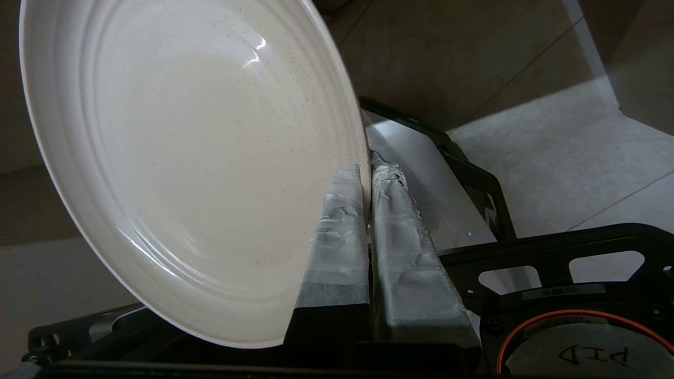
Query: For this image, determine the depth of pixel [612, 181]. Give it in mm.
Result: The depth is 838 millimeters.
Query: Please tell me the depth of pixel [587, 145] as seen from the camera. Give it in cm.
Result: That's 83.5 centimeters.
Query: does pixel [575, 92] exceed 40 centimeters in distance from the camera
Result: Yep.
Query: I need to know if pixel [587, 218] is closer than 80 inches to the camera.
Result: Yep.
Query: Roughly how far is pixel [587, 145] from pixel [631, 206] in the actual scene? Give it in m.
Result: About 0.187 meters, straight-line.
